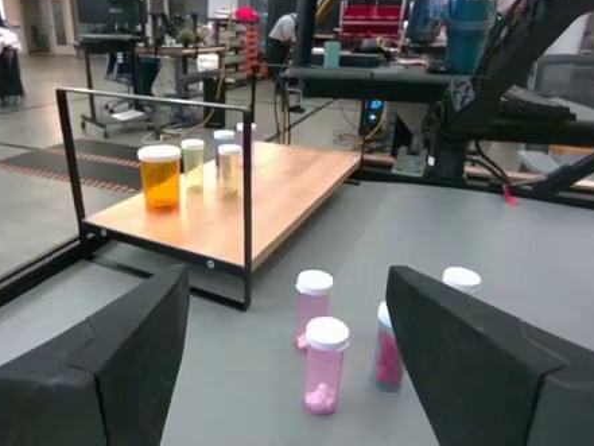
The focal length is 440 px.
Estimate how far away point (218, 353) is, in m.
0.357
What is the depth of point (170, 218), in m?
0.472
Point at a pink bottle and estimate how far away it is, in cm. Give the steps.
Position in the image: (325, 329)
Edge pixels: (307, 365), (341, 367)
Span in pixels = √((341 - 307)² + (367 - 365)²) = 34 px
True span ≈ 2.1 cm
Depth = focal length · true span / span in pixels = 440 · 2.1 / 34 = 27.2 cm
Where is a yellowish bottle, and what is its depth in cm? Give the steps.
Position in the image: (160, 155)
Edge pixels: (142, 177), (179, 177)
Span in pixels = 179 - 142 = 37 px
True span ≈ 4.1 cm
Depth = focal length · true span / span in pixels = 440 · 4.1 / 37 = 48.8 cm
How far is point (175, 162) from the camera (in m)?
0.487
